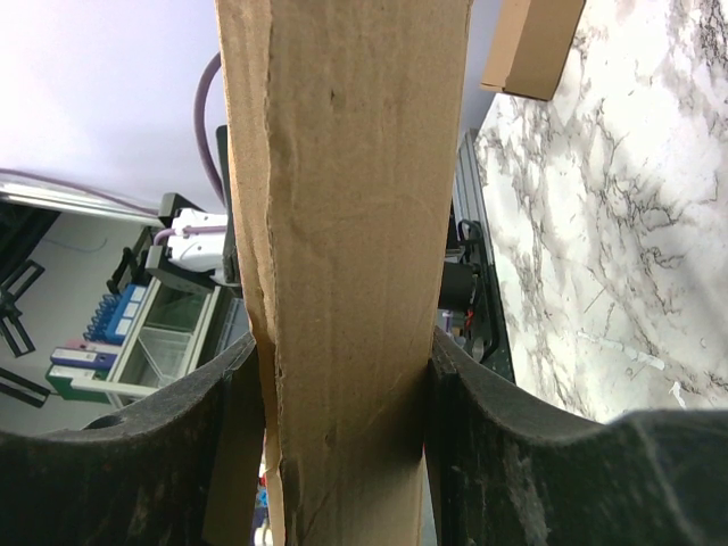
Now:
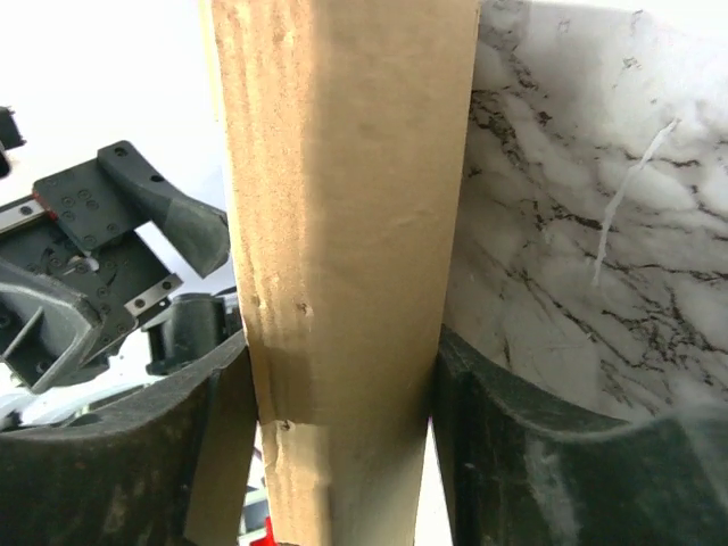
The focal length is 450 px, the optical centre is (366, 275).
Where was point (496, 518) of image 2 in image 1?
on the gripper
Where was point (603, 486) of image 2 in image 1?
on the gripper
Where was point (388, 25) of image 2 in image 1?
out of view
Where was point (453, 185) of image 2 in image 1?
moved
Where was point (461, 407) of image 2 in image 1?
on the gripper
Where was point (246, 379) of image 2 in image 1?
on the gripper
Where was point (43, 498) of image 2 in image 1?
on the gripper
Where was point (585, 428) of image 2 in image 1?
on the gripper
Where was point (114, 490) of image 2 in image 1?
on the gripper
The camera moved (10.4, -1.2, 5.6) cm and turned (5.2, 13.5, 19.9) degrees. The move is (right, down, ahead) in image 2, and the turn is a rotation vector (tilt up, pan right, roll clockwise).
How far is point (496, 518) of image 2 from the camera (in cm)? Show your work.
In image 1: it moves with the camera, so can't triangulate
Estimated depth ≈ 7.7 cm
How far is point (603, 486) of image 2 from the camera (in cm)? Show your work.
In image 1: it moves with the camera, so can't triangulate
Estimated depth ≈ 4.8 cm
